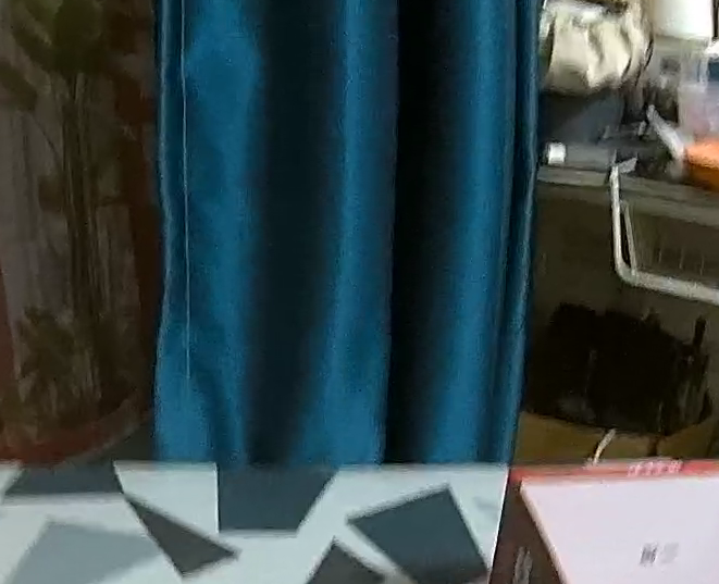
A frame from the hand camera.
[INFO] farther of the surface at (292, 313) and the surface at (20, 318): surface at (20, 318)
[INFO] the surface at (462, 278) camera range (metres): 0.726
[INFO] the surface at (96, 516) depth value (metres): 0.610
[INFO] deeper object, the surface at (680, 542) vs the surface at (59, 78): surface at (59, 78)
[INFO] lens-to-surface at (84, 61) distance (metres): 1.205
